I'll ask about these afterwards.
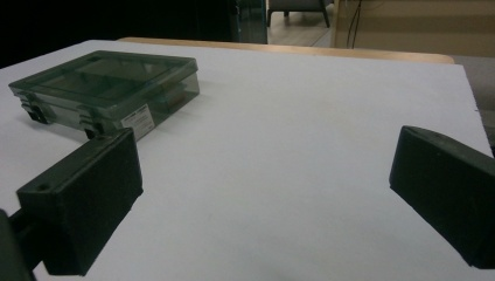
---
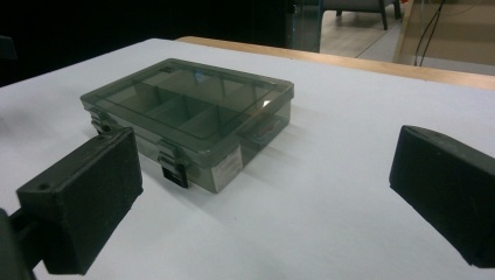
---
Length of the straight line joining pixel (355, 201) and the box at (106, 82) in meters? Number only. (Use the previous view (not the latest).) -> 0.304
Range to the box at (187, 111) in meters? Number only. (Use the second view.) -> 0.250
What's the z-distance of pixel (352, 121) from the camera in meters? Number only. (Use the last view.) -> 0.276
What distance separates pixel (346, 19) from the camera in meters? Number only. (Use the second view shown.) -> 3.366
